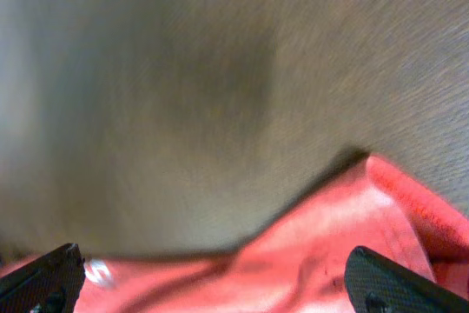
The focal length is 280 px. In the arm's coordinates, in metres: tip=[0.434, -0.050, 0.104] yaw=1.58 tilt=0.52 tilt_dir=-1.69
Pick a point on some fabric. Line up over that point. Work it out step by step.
Fabric: pixel (374, 209)
Where the gripper would land: (300, 156)
Offset right in the image: about 0.048 m
Offset up in the image: about -0.021 m
Image right, in the arm's axes = (cos(yaw), sin(yaw)) = (cos(1.58), sin(1.58)) = (-0.009, 1.000)
Image up, in the arm's axes = (-sin(yaw), cos(yaw)) = (-1.000, -0.009)
Move = offset right * image right + offset up * image up = 0.048 * (-0.009, 1.000) + (-0.021) * (-1.000, -0.009) = (0.021, 0.048) m
New position = tip + move = (0.434, -0.050) + (0.021, 0.048) = (0.455, -0.002) m
Length of the move = sqrt(0.021^2 + 0.048^2) = 0.052 m
Already lined up (within 0.02 m)? 0.052 >= 0.02, so no
